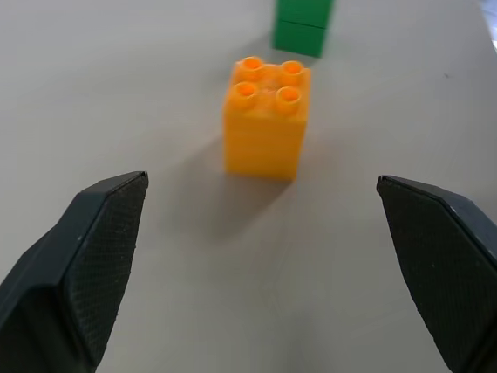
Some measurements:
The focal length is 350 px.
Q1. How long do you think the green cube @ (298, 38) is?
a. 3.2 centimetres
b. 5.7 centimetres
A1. a.

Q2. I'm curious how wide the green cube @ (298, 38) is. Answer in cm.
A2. 1.7 centimetres.

